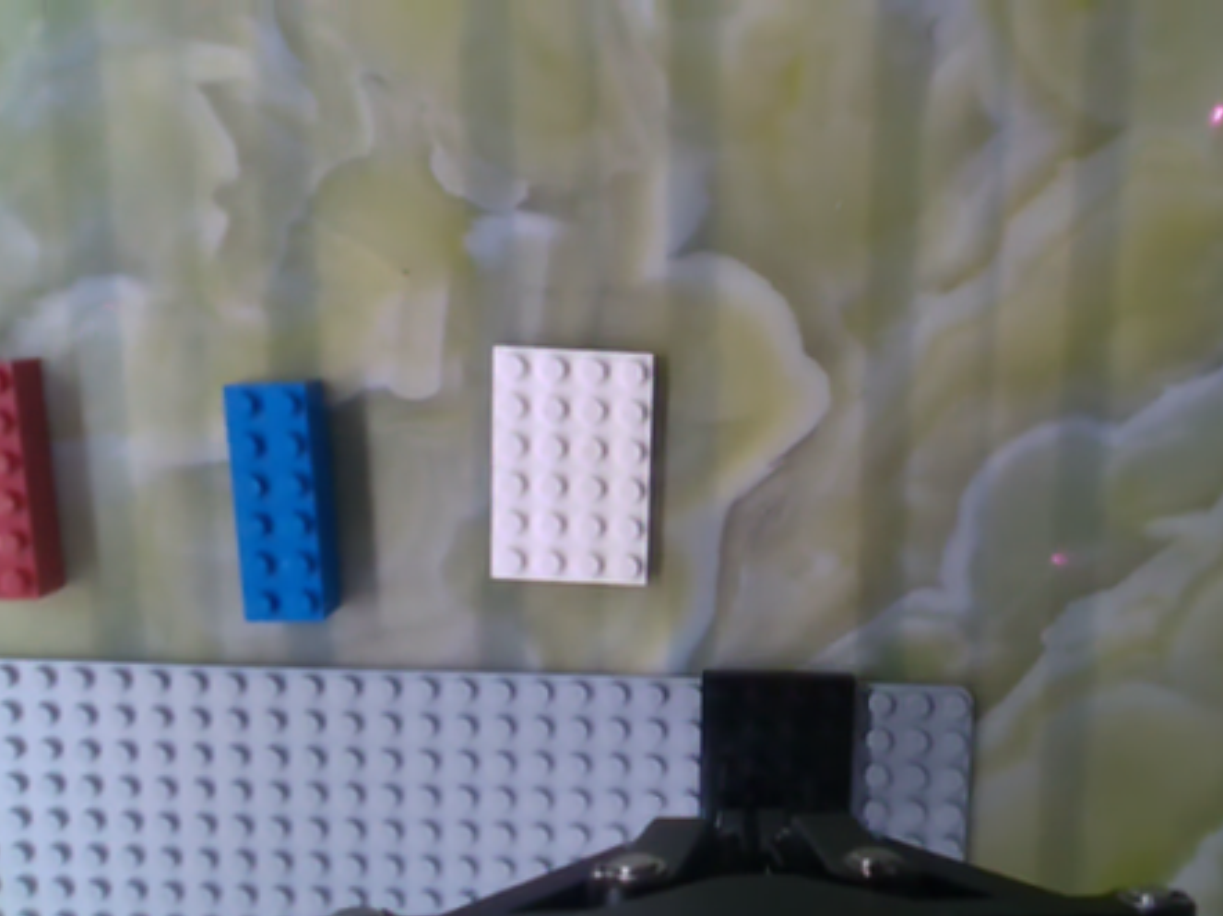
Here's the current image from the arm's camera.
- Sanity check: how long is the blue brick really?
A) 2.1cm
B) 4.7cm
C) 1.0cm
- B) 4.7cm
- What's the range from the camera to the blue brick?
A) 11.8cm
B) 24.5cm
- B) 24.5cm
